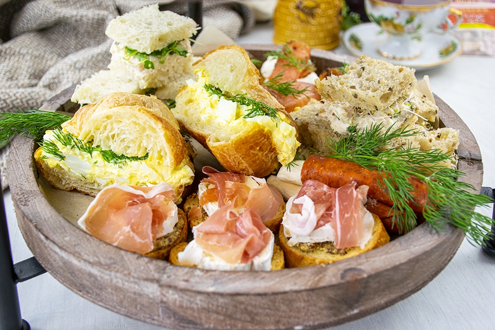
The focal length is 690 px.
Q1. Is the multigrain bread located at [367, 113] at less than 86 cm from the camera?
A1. Yes

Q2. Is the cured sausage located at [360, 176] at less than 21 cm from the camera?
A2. No

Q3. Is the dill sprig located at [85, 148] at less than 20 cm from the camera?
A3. No

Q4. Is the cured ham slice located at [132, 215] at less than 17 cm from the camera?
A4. No

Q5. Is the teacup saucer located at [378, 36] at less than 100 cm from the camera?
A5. Yes

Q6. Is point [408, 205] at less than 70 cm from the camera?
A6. Yes

